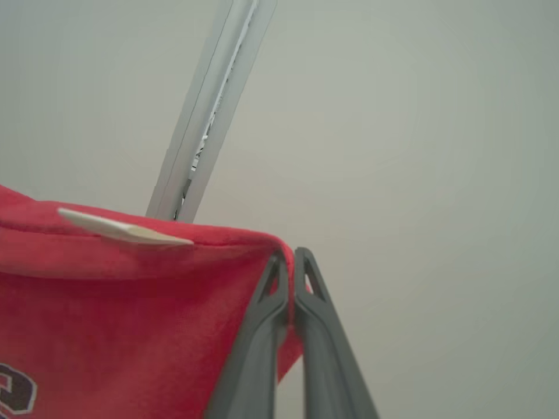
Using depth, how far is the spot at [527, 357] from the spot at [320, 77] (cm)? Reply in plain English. Measured in 3D, the distance from the spot at [527, 357] to the spot at [320, 77] is 46 cm.
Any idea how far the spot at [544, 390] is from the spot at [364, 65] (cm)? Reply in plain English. distance from the spot at [544, 390] to the spot at [364, 65] is roughly 49 cm
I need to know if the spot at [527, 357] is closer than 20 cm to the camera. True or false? false
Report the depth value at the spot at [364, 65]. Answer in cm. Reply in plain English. The spot at [364, 65] lies at roughly 39 cm from the camera.
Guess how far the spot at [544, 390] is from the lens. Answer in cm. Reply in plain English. From the lens, the spot at [544, 390] is about 35 cm away.
